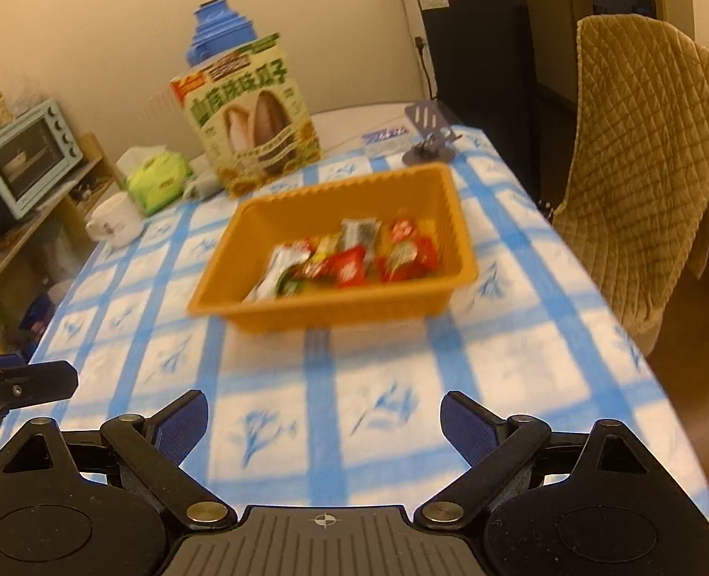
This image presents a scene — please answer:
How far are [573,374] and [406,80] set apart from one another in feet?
4.00

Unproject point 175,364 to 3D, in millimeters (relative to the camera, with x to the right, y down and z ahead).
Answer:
(-202, 86, 417)

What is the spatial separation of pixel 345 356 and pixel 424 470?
0.445 feet

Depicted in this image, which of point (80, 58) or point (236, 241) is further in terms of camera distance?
point (80, 58)

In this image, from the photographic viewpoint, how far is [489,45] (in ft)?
2.84

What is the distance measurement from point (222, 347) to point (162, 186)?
496mm

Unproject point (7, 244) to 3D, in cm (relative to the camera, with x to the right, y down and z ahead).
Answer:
(-103.0, -14.2, 86.7)

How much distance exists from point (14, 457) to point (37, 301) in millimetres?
1441

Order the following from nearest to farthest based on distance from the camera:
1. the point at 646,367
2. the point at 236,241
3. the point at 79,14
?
the point at 646,367 < the point at 236,241 < the point at 79,14

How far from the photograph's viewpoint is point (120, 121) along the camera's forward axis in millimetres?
1236

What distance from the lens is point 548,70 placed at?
245.5cm

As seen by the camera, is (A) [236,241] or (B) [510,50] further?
(B) [510,50]

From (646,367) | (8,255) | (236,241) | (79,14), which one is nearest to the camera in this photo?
(646,367)

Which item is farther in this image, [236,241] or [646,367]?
[236,241]

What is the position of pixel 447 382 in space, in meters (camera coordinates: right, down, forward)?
(0.079, 0.079, 0.327)

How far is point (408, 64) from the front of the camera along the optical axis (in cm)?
120.0

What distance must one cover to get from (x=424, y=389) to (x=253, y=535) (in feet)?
0.96

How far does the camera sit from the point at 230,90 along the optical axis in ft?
1.88

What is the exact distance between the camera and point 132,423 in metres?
0.08

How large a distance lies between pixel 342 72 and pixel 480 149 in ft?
2.65

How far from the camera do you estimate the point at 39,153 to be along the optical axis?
1059mm

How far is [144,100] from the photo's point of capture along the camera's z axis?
3.941 ft

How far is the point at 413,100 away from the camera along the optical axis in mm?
1286
